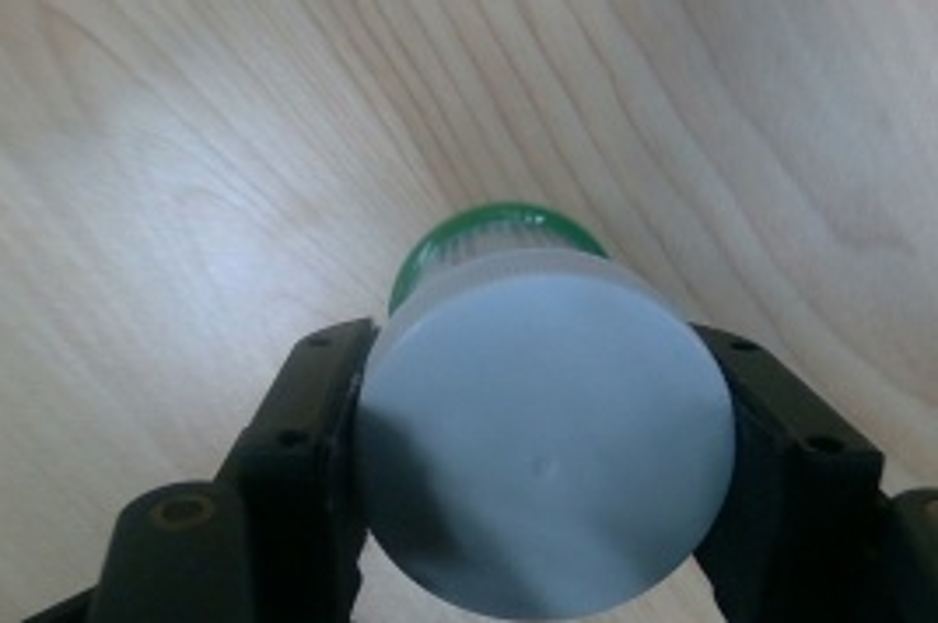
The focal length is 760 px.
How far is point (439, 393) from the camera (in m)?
0.08
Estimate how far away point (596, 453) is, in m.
0.08
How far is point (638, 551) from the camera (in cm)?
8.5
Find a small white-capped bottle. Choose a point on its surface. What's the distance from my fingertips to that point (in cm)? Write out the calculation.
Where the fingertips would meet: at (506, 393), depth: about 11.2 cm
Small white-capped bottle: at (547, 446), depth: about 8.2 cm
Forward = object depth - fingertip depth = 8.2 - 11.2 = -3.0 cm
Right of the fingertips: about 0.2 cm
Down from the fingertips: about 0.4 cm
Straight-line distance = sqrt(forward^2 + right^2 + down^2) = sqrt((-3.0)^2 + 0.2^2 + 0.4^2) = 3.0 cm
